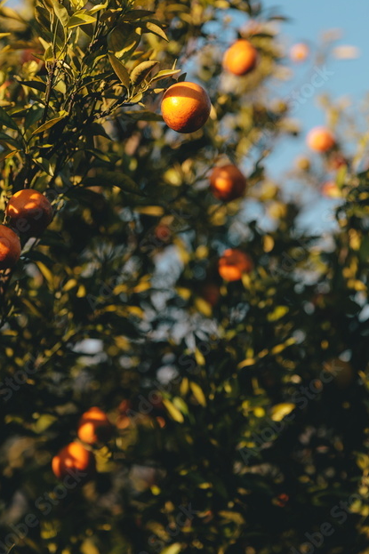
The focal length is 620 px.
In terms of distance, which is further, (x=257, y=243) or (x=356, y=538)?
(x=257, y=243)

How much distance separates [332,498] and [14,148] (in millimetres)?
1564

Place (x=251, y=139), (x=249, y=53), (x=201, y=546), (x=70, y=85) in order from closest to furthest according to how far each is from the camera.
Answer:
(x=70, y=85) < (x=201, y=546) < (x=249, y=53) < (x=251, y=139)

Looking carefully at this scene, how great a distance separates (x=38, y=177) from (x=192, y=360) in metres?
1.09

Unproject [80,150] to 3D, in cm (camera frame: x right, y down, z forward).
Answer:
(-27, -33, 164)

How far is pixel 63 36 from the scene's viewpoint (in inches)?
57.4

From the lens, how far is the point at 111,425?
2.28 metres

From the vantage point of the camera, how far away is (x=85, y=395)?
9.23 feet

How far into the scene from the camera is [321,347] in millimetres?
2386

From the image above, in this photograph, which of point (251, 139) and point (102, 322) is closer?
point (102, 322)

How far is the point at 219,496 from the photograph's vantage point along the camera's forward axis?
2.09m

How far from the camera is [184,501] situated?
2.16 m

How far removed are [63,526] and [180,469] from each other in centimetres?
54

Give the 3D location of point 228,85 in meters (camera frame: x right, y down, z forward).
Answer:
(0.26, -1.11, 3.56)

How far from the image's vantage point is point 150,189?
2.21m

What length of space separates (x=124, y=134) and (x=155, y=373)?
1052 mm

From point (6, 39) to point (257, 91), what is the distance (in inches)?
94.9

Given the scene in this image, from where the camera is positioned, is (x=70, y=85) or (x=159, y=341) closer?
(x=70, y=85)

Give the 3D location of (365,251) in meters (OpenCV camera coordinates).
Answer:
(0.69, -0.10, 2.33)

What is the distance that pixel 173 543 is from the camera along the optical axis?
214cm

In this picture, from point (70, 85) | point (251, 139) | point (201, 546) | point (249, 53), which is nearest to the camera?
point (70, 85)

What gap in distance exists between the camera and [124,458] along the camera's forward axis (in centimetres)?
229

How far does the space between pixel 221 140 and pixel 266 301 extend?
0.78m
